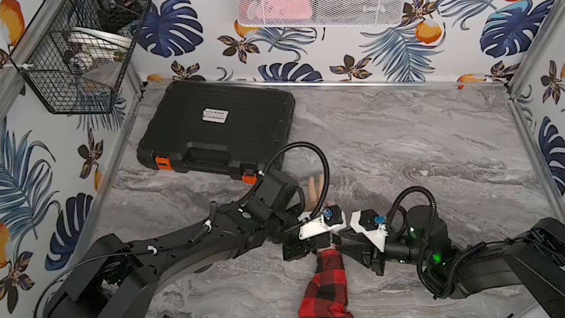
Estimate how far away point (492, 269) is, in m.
0.583
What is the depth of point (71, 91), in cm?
84.6
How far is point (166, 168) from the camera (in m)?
1.022
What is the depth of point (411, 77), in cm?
127.2
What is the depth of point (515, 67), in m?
1.225
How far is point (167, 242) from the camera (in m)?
0.516
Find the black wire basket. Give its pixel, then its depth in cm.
(76, 54), 84.5 cm
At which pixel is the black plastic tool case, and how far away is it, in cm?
(231, 127), 106.7 cm
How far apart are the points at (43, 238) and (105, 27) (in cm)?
48.3
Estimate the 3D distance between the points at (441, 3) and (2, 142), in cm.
103.2
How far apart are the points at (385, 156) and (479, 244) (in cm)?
46.1
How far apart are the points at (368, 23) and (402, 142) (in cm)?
35.9
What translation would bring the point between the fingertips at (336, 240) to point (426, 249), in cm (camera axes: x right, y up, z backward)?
15.0, 2.1, 13.5
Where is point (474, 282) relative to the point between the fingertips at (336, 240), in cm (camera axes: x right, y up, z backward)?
20.3, -0.8, 21.2
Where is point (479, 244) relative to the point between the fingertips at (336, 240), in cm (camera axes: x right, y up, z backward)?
21.0, 5.3, 21.5
